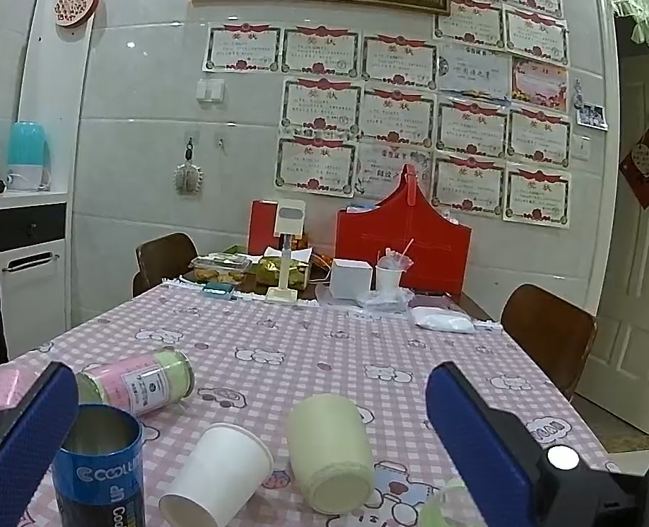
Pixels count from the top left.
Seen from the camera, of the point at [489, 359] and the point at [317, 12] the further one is the point at [317, 12].
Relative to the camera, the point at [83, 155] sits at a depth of 1.51 m.
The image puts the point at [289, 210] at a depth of 1.00 m.
